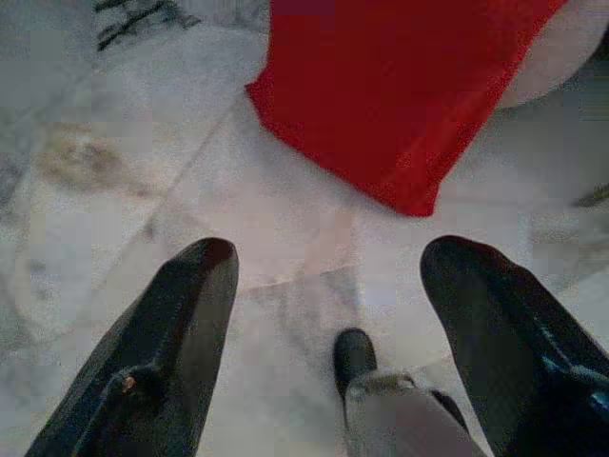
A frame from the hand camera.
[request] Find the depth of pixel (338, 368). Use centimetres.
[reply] Roughly 61.2 cm.
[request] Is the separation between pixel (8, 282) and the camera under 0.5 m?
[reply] No.
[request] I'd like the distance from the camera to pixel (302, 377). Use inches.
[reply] Roughly 25.0 in.
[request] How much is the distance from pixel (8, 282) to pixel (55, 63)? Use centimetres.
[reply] Roughly 45.2 cm.
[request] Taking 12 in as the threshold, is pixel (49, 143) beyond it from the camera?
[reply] Yes.
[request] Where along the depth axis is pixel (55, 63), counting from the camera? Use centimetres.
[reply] Roughly 78.8 cm.
